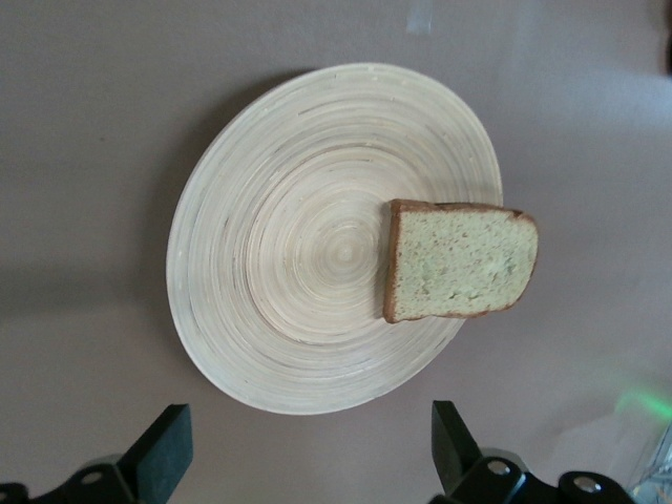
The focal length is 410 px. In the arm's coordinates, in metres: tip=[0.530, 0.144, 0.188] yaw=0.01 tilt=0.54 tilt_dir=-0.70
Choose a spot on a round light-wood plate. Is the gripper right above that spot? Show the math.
Round light-wood plate: at (284, 263)
Going straight down, the gripper lands at: (230, 256)
Offset right in the picture ≈ 0.044 m
Offset up in the picture ≈ -0.019 m
Picture right, in the arm's axes = (cos(yaw), sin(yaw)) = (cos(0.01), sin(0.01)) = (1.000, 0.010)
Picture up, in the arm's axes = (-sin(yaw), cos(yaw)) = (-0.010, 1.000)
Move = offset right * picture right + offset up * picture up = 0.044 * (1.000, 0.010) + (-0.019) * (-0.010, 1.000) = (0.044, -0.019) m
Target = tip + move = (0.530, 0.144) + (0.044, -0.019) = (0.574, 0.125) m
Length of the move = sqrt(0.044^2 + (-0.019)^2) = 0.048 m
Lined up (within 0.02 m)? 0.048 >= 0.02, so no
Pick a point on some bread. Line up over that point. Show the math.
Bread: at (459, 260)
Going straight down, the gripper lands at: (230, 256)
Offset right in the picture ≈ 0.199 m
Offset up in the picture ≈ -0.037 m
Picture right, in the arm's axes = (cos(yaw), sin(yaw)) = (cos(0.01), sin(0.01)) = (1.000, 0.010)
Picture up, in the arm's axes = (-sin(yaw), cos(yaw)) = (-0.010, 1.000)
Move = offset right * picture right + offset up * picture up = 0.199 * (1.000, 0.010) + (-0.037) * (-0.010, 1.000) = (0.199, -0.035) m
Target = tip + move = (0.530, 0.144) + (0.199, -0.035) = (0.729, 0.109) m
Length of the move = sqrt(0.199^2 + (-0.035)^2) = 0.202 m
Already lined up (within 0.02 m)? 0.202 >= 0.02, so no
